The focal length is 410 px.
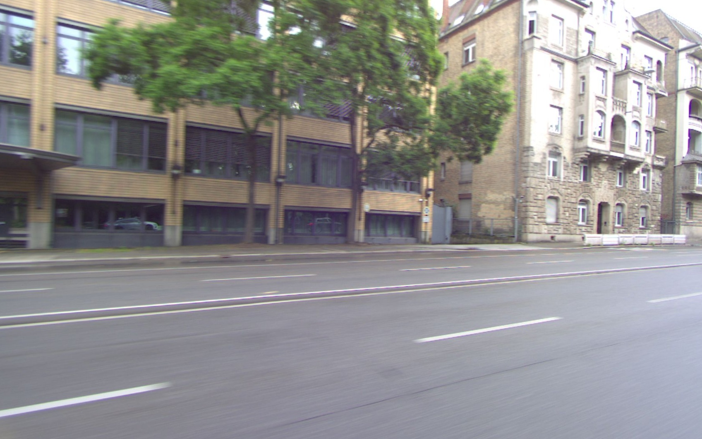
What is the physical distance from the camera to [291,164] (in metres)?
26.5

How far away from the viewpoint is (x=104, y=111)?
20.9m

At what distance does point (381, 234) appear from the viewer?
29.7 meters

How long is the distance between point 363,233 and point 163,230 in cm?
1313

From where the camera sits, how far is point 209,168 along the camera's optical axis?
24015 millimetres

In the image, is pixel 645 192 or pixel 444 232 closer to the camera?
pixel 444 232

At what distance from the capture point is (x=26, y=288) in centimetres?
790

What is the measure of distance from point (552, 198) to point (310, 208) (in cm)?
1892

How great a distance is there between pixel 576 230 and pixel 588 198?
299 centimetres

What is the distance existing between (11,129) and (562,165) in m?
35.1

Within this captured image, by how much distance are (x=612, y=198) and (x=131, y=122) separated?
122 ft

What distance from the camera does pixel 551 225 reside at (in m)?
31.3

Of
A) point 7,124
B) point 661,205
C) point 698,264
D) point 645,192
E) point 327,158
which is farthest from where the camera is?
point 661,205

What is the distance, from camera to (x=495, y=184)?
32.4m

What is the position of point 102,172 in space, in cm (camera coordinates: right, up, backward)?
(-1270, 230, -2080)

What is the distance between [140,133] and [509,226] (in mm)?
25590

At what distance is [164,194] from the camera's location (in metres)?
22.2

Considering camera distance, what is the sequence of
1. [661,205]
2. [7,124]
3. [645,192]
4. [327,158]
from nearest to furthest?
[7,124] < [327,158] < [645,192] < [661,205]

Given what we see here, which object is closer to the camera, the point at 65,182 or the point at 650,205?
the point at 65,182

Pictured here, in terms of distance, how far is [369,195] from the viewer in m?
28.8

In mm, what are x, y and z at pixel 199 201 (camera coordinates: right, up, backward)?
(-8615, 969, -23172)

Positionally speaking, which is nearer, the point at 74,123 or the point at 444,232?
the point at 74,123

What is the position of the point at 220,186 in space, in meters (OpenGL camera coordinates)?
(-7.61, 1.86, -23.69)
